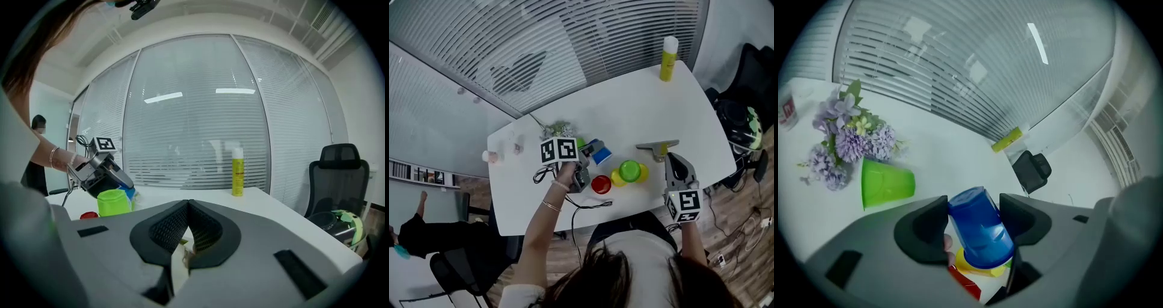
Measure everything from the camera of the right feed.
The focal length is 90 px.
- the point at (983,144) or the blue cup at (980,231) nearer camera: blue cup at (980,231)
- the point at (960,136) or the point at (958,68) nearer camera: point at (958,68)
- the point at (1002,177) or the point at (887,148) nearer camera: point at (887,148)
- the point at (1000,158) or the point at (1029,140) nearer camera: point at (1000,158)
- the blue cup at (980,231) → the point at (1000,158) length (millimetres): 508
